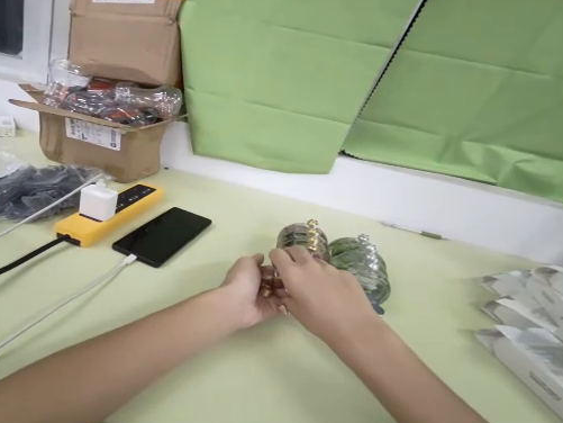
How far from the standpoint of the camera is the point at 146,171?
639 mm

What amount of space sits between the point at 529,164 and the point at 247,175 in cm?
58.5

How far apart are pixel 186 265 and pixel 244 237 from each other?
12.4 centimetres

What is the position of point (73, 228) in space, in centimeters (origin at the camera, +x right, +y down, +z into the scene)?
(-27.3, 3.1, 42.5)

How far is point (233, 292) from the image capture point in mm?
367

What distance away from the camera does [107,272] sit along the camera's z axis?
411 mm

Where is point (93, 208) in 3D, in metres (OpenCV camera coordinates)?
(-0.252, -0.003, 0.435)

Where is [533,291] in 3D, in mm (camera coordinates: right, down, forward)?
(357, 145, 646)

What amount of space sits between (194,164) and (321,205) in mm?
288

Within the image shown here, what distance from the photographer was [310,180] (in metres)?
0.75

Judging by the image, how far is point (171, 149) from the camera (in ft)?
2.33

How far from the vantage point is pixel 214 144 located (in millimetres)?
685

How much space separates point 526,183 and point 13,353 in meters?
0.96

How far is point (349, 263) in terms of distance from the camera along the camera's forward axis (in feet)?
1.71

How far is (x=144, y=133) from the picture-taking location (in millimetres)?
565

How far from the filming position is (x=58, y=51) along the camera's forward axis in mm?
665
